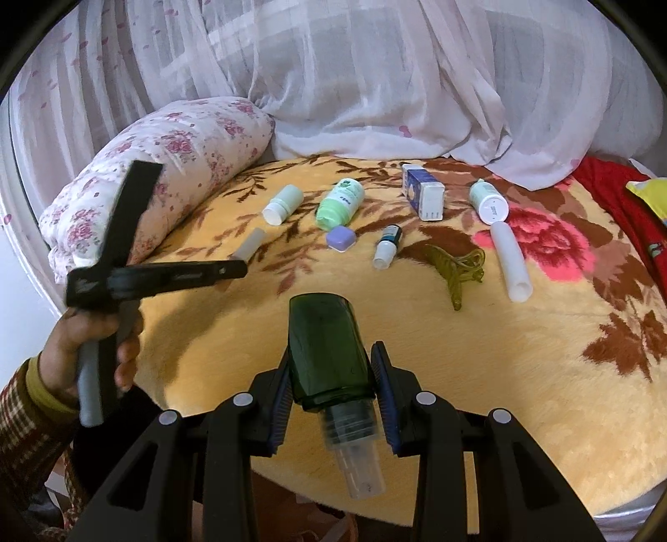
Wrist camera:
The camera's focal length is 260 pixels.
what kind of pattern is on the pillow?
pink flowers on white
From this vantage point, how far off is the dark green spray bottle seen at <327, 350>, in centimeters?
Estimated at 9.7 centimetres.
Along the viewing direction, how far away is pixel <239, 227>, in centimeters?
Depth: 41.0 centimetres.
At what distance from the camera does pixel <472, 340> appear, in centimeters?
Around 17.7 centimetres.
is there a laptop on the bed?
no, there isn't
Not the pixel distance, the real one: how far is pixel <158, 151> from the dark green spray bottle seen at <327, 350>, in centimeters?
53.1 centimetres
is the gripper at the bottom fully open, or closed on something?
closed on something
